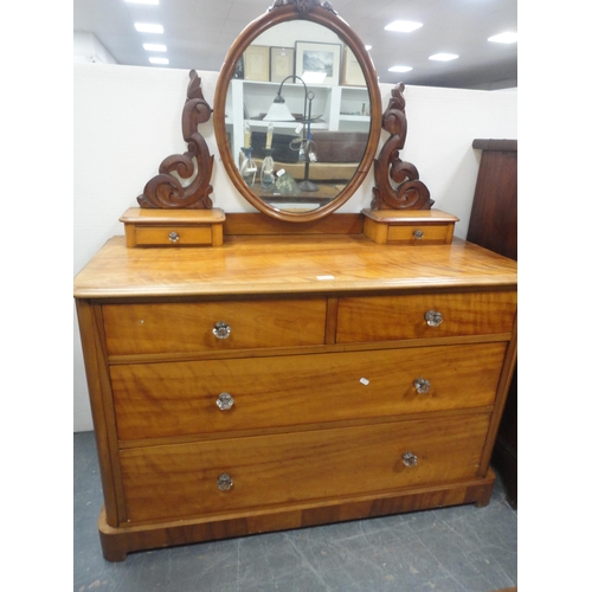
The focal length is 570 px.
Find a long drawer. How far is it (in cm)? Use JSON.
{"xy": [302, 390], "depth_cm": 148.7}
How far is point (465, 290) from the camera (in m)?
1.477
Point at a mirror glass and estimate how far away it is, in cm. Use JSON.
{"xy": [298, 115], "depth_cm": 166.5}
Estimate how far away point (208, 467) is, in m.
1.507
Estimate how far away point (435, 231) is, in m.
1.760
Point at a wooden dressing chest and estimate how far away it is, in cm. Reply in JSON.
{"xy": [291, 381], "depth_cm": 147.2}
